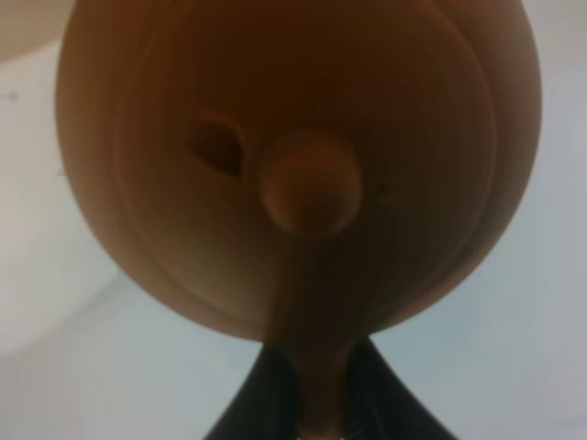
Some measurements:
**How far does the camera sit from the point at (71, 335)? [millimeters]**
The point at (71, 335) lies at roughly 324 mm from the camera.

**How far is the point at (83, 423) located from the point at (503, 358)? [millimeters]**
The 3D distance between the point at (83, 423) and the point at (503, 358) comes to 241 mm.

**what is distance of the point at (154, 368) to the camera
[millimeters]**
The point at (154, 368) is at a depth of 318 mm.

